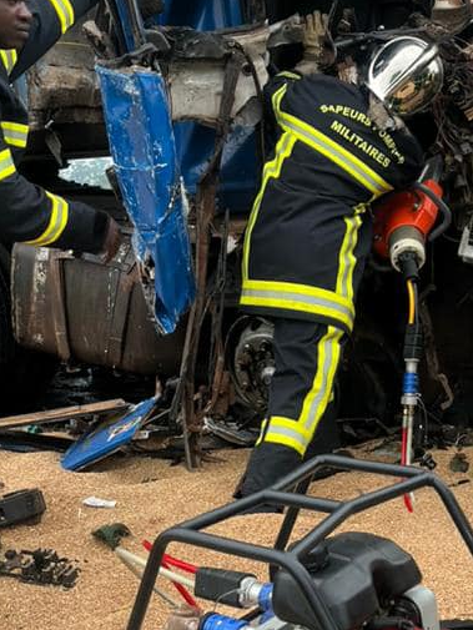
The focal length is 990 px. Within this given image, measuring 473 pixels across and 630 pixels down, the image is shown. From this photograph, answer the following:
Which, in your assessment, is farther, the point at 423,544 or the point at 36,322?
the point at 36,322

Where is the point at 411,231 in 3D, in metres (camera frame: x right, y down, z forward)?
(0.68, -0.33, 3.83)

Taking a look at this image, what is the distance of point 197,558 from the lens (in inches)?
124

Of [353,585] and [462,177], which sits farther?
[462,177]

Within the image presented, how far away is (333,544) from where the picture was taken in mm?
1774

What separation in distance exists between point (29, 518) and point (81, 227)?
1.22m

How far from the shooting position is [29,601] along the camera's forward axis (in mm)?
3057

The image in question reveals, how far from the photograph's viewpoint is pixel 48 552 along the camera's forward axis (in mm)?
3440

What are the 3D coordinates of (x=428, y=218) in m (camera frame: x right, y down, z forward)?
(0.76, -0.38, 3.89)

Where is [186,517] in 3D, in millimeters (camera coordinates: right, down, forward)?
(-180, 742, 3653)

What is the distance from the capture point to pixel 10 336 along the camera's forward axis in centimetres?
553

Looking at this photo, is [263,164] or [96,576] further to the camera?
[263,164]

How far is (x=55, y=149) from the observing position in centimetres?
498

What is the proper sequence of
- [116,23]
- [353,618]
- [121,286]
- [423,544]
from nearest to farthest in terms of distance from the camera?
[353,618] < [423,544] < [116,23] < [121,286]

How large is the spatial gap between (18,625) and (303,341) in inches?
55.6

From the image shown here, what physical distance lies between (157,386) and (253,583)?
3175mm

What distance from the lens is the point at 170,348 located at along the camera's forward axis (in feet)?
15.2

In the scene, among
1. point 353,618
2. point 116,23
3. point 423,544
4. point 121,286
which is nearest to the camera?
point 353,618

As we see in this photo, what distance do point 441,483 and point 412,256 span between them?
204 centimetres

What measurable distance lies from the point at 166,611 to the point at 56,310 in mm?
2301

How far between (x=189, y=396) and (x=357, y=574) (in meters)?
2.76

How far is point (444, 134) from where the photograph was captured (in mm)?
4076

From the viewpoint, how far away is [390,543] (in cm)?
179
